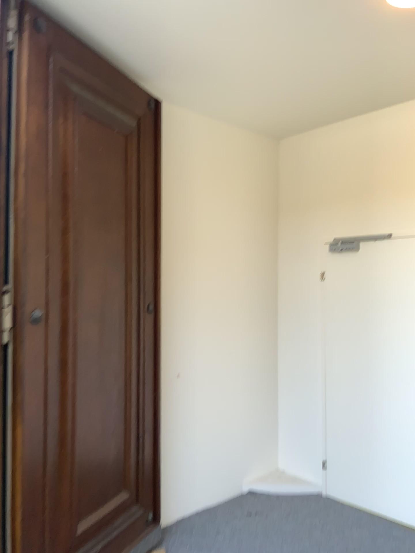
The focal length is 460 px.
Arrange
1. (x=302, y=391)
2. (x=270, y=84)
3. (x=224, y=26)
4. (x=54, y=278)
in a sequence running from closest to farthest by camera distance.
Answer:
1. (x=54, y=278)
2. (x=224, y=26)
3. (x=270, y=84)
4. (x=302, y=391)

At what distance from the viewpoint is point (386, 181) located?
336 cm

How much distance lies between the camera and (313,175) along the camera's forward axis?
3836mm

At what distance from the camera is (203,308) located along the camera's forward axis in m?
3.48

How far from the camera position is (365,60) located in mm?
2650

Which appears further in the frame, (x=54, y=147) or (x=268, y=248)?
(x=268, y=248)

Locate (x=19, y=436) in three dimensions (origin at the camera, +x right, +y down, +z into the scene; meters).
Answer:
(-0.76, 0.68, 1.88)

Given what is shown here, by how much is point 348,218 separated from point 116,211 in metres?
1.91

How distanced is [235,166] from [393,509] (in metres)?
2.79

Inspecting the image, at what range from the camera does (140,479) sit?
8.93 feet

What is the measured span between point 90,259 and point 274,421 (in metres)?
2.51

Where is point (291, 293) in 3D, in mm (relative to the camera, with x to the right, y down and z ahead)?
(734, 201, 3963)

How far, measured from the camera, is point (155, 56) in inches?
102

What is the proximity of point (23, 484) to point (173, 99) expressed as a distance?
2526mm

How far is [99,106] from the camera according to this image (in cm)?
238

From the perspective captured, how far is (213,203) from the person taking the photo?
358cm

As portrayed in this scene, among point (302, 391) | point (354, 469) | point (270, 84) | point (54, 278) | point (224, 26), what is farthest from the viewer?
point (302, 391)

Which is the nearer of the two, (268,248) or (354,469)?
(354,469)

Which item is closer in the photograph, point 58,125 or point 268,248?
point 58,125

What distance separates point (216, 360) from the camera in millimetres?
3568

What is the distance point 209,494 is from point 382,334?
5.79 feet

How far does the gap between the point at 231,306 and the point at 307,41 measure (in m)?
1.99

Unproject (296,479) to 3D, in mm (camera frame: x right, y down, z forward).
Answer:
(740, 1729, 3803)
